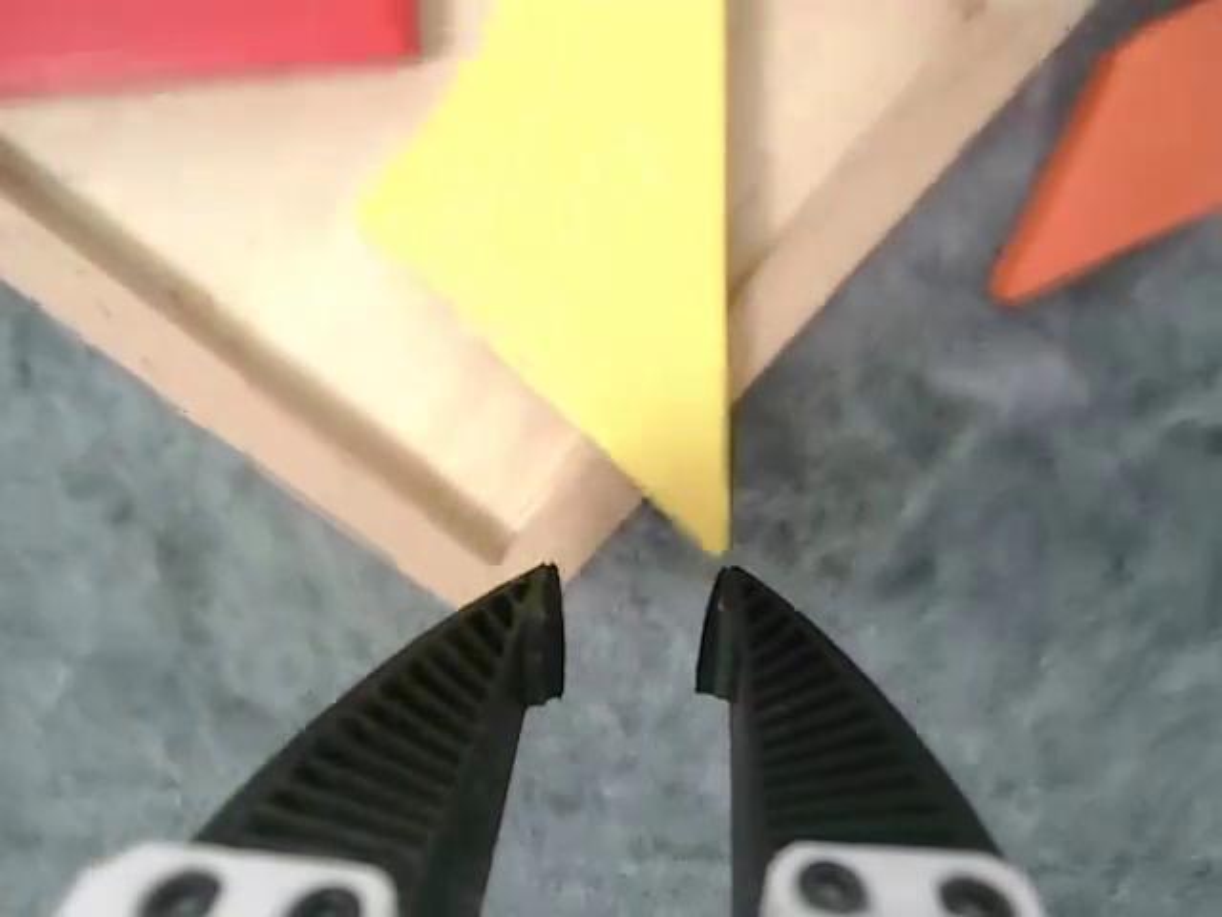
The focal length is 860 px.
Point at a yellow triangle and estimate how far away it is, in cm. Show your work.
Pixel: (554, 199)
Edge pixels: (421, 276), (725, 274)
Size in the image = √((725 − 421)² + (276 − 274)²) = 304 px
Actual size ≈ 4.4 cm
Depth = focal length × actual size ÷ size in the image = 860 × 4.4 ÷ 304 = 12.4 cm
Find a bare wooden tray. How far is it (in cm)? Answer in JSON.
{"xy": [180, 224], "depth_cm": 12.6}
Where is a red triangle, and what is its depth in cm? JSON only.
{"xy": [1135, 170], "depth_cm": 11.7}
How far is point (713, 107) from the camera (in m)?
0.120
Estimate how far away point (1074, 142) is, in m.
0.119
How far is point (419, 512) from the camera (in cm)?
13.4
